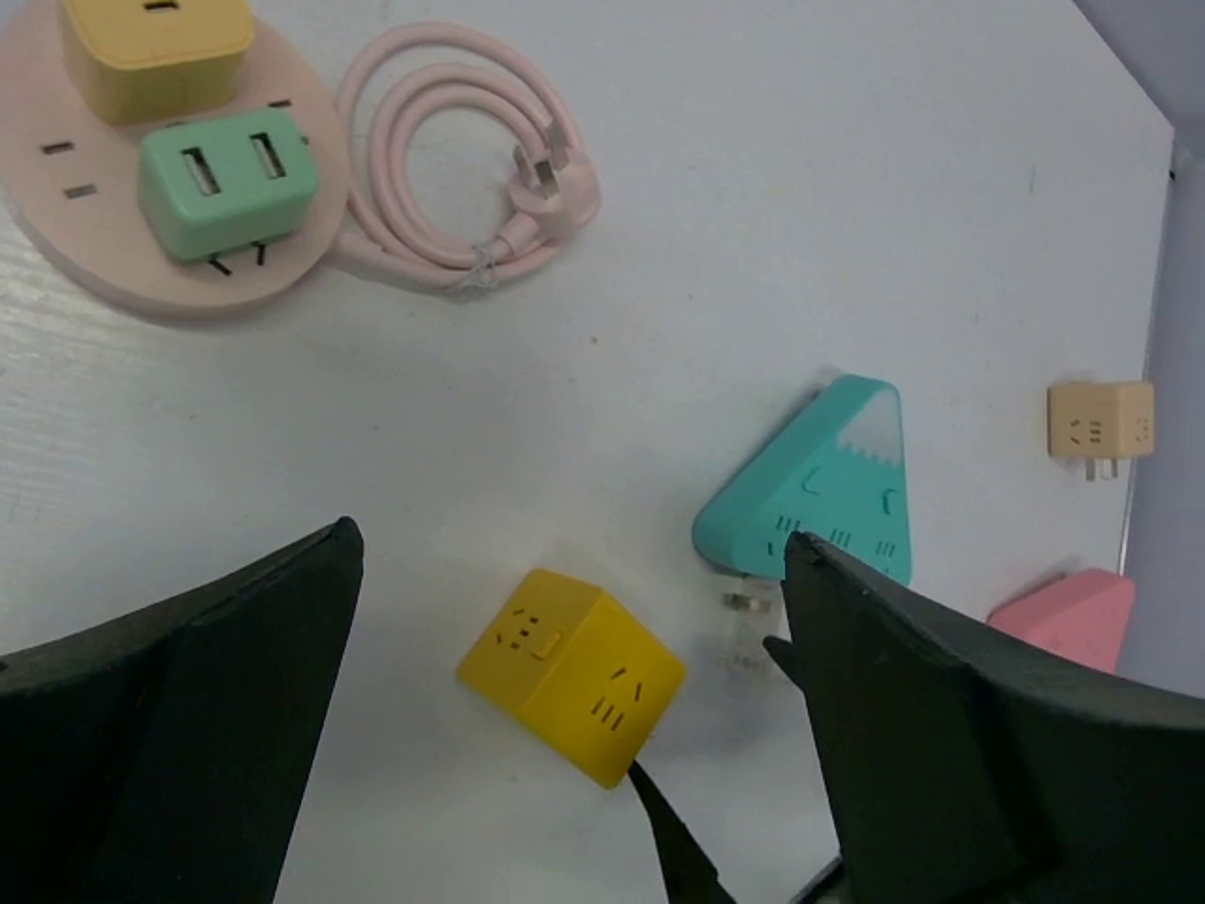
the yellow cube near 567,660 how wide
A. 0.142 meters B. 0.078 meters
B
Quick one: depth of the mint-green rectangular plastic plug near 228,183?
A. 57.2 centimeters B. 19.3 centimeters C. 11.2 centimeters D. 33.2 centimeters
B
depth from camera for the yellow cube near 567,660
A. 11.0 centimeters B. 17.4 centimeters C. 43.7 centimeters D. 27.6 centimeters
D
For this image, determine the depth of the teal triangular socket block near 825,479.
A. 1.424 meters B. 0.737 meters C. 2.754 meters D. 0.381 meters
D
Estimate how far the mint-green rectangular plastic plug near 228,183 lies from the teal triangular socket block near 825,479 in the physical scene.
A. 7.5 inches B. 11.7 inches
B
